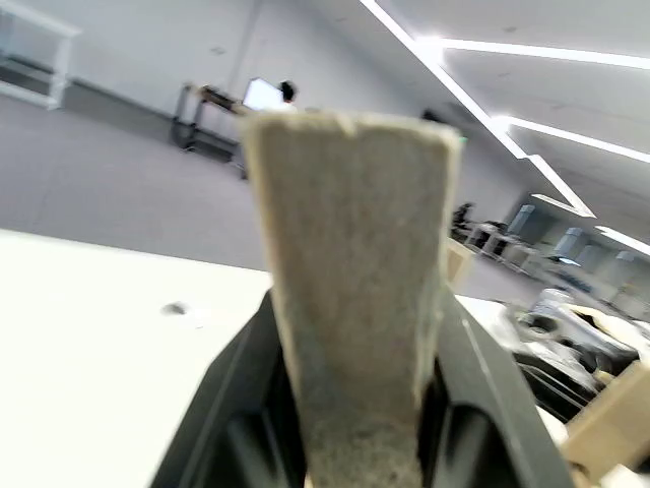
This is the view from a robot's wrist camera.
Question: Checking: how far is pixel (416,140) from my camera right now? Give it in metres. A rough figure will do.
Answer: 0.05 m.

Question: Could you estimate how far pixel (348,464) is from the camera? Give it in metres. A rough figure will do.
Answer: 0.06 m.

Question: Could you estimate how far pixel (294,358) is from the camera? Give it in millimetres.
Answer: 56 mm.

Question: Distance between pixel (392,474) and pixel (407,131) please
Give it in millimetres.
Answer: 66 mm.

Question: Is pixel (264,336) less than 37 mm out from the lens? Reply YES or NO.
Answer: NO.

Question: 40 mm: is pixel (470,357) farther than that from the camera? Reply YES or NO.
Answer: YES.

